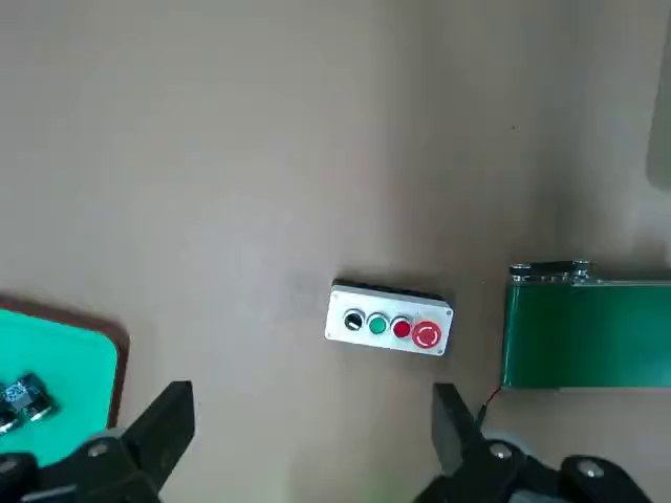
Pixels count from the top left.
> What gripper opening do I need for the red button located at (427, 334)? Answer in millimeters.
38 mm.
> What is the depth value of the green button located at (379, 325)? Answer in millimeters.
552 mm.
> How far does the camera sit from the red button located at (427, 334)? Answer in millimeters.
542 mm.
